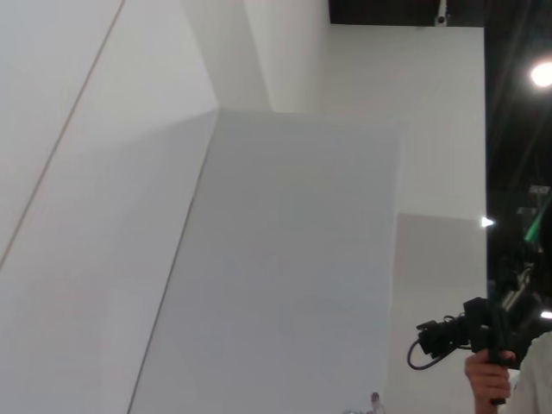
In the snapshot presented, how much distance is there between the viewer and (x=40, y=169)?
59.1 centimetres

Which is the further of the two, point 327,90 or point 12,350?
point 327,90

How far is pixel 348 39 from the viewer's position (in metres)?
2.61

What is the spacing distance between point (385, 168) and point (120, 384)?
615mm

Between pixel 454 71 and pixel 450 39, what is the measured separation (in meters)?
0.22

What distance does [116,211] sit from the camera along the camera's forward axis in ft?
2.48

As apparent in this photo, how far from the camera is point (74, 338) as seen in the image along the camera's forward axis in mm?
679

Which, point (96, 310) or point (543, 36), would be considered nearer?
point (96, 310)

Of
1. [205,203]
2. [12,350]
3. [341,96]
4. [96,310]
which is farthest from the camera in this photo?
[341,96]

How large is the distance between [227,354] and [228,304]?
0.09 meters

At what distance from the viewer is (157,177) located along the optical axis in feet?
2.88

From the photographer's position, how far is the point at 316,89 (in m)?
2.42

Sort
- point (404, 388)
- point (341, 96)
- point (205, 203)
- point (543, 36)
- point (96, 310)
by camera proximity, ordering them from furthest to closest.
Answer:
1. point (543, 36)
2. point (341, 96)
3. point (404, 388)
4. point (205, 203)
5. point (96, 310)

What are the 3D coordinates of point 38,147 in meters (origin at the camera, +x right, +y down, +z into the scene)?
(-0.255, -0.068, 0.584)

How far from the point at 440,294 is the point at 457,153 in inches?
25.44

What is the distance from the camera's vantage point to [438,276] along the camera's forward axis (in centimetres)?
183.0

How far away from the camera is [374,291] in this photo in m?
0.90

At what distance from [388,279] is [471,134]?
1494mm

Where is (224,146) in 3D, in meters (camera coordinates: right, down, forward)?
(-0.095, -0.132, 1.094)

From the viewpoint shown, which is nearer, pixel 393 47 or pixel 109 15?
pixel 109 15

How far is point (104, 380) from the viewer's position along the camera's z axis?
761 millimetres

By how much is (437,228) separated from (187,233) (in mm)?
1230

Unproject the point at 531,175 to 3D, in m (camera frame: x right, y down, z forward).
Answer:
(2.165, -0.280, 4.395)
